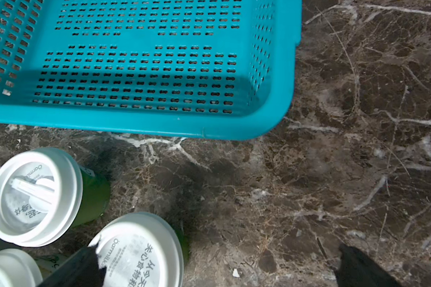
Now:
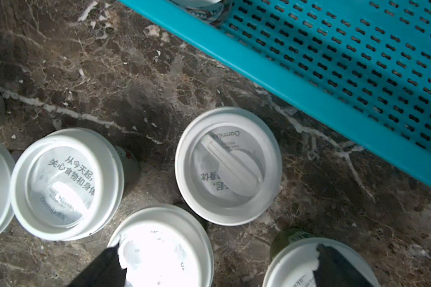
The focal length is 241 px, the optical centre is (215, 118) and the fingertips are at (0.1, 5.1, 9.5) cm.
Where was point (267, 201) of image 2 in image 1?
[71, 208]
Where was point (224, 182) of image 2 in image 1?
[36, 208]
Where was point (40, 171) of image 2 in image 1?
out of view
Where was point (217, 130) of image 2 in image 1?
[24, 172]
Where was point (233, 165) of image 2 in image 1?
[39, 192]
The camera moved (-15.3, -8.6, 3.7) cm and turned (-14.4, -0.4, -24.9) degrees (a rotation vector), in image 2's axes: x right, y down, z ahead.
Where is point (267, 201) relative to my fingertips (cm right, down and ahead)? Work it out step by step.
Match in image 1: (71, 208)
Lens distortion: small
Without the rotation = (71, 208) rotated by (14.4, 0.4, 24.9) degrees = (66, 80)
Disparity in x = 66 - 267 = -201 px
Pixels from centre = 66 - 215 = -149 px
Depth = (focal length * move right - pixels from centre * move ahead) / disparity = (241 * (-15.3) - (-149) * 3.7) / (-201) = (-3687.3 - (-551.3)) / (-201) = -3136 / (-201) = 15.6 cm
Right of the camera ~ 3.3 cm
Down from the camera ~ 5.0 cm
From the fingertips = (right, down, depth) - fingertips = (3.3, 5.0, 15.6) - (0.1, 5.1, 9.5) = (3.2, -0.1, 6.1) cm
If I closed now, would that point be between the fingertips? no
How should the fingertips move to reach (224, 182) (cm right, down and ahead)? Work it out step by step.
Match in image 1: (36, 208)
Lens distortion: small
Without the rotation = (36, 208) rotated by (14.4, 0.4, 24.9) degrees = (34, 66)
Disparity in x = 34 - 224 = -190 px
Pixels from centre = 34 - 215 = -181 px
Depth = (focal length * move right - pixels from centre * move ahead) / disparity = (241 * (-15.3) - (-181) * 3.7) / (-190) = (-3687.3 - (-669.7)) / (-190) = -3017.6 / (-190) = 15.9 cm
Right of the camera ~ 0.6 cm
Down from the camera ~ 3.9 cm
From the fingertips = (right, down, depth) - fingertips = (0.6, 3.9, 15.9) - (0.1, 5.1, 9.5) = (0.5, -1.2, 6.4) cm
If I closed now, would that point be between the fingertips? no
